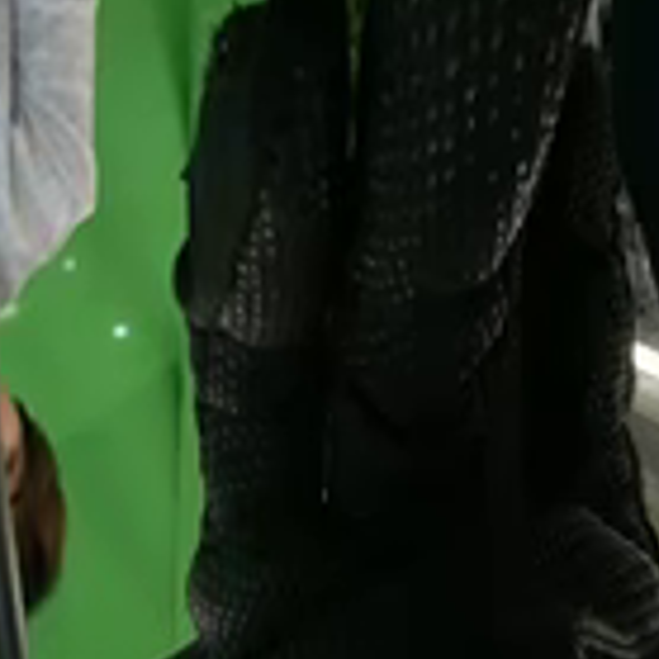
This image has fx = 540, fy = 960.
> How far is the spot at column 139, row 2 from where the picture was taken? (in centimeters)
Maybe 98.5cm.
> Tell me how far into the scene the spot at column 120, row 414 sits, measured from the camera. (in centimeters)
Estimated at 109.9cm.
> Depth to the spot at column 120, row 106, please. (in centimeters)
Depth: 99.7cm.
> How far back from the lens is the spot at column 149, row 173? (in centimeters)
The depth is 104.7cm.
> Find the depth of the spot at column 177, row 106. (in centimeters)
105.8cm from the camera.
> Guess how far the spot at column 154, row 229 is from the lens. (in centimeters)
That's 106.9cm.
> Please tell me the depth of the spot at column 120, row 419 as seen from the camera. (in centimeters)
The camera is 110.1cm from the spot at column 120, row 419.
